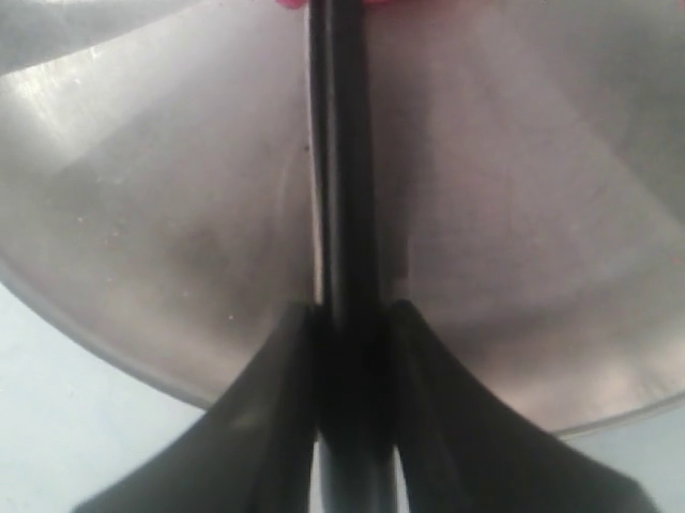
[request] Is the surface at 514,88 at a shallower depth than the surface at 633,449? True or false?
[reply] true
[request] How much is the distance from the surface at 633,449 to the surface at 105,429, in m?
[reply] Best guess: 0.147 meters.
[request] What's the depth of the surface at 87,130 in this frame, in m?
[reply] Around 0.127 meters.
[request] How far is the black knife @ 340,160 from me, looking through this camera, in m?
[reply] Around 0.115 meters.
